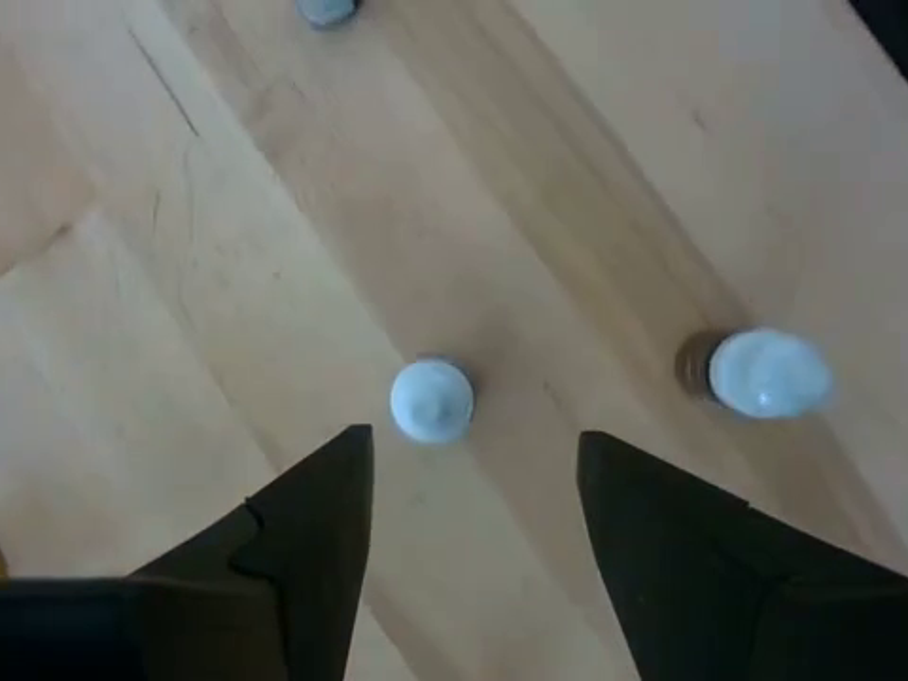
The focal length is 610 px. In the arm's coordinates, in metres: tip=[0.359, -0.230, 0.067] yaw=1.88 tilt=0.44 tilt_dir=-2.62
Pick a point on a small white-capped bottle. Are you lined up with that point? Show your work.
Small white-capped bottle: at (432, 400)
Spot straight below the gripper: (480, 435)
Offset right in the image ~ -0.008 m
Offset up in the image ~ 0.010 m
Image right, in the arm's axes = (cos(yaw), sin(yaw)) = (cos(1.88), sin(1.88)) = (-0.304, 0.953)
Image up, in the arm's axes = (-sin(yaw), cos(yaw)) = (-0.953, -0.304)
Move = offset right * image right + offset up * image up = -0.008 * (-0.304, 0.953) + 0.010 * (-0.953, -0.304) = (-0.007, -0.011) m
Goal = tip + move = (0.359, -0.230) + (-0.007, -0.011) = (0.352, -0.241) m
Length of the move = sqrt((-0.007)**2 + (-0.011)**2) = 0.013 m
Lined up (within 0.02 m)? 0.013 < 0.02, so yes
